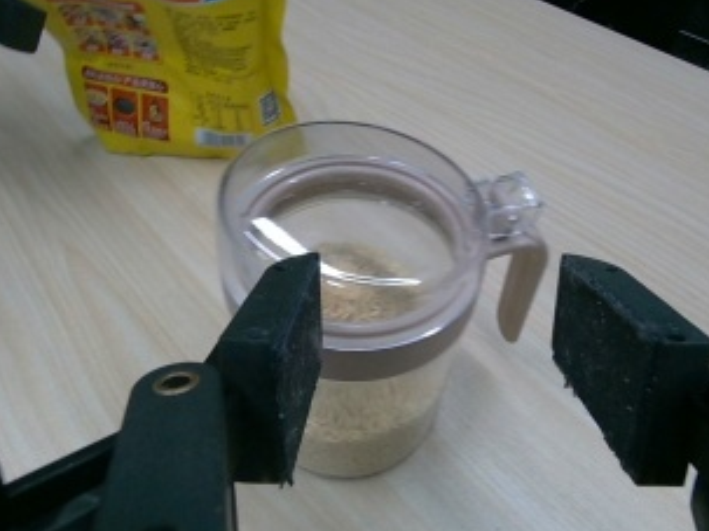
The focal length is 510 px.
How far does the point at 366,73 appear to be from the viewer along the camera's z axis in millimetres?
413

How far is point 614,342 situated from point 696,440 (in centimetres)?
1.7

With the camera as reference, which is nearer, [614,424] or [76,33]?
[614,424]

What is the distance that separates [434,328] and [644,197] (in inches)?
10.31

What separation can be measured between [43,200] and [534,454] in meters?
0.289

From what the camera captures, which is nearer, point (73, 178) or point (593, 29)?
point (73, 178)

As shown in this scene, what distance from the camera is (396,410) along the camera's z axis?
0.164 metres

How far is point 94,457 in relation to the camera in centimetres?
6.6

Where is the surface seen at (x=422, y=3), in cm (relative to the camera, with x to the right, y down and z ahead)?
(7.1, -27.2, 51.9)

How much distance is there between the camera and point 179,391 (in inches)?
2.66

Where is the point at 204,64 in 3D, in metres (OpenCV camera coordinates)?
(-0.079, -0.108, 0.277)

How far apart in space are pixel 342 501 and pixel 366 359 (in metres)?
0.089

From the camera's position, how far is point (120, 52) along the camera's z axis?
29.4cm

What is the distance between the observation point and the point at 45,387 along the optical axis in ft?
0.726

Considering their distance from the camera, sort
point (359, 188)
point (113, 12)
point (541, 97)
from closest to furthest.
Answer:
point (359, 188) < point (113, 12) < point (541, 97)

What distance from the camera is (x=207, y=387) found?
6.7 centimetres

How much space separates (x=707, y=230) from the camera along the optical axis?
0.304 m

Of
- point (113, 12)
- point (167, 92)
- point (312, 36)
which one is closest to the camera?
point (113, 12)

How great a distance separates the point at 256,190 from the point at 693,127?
385 millimetres

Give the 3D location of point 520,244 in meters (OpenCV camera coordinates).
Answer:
(0.054, -0.007, 0.161)

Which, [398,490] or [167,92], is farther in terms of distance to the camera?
[167,92]

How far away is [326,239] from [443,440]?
0.328 feet

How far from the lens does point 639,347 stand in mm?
70
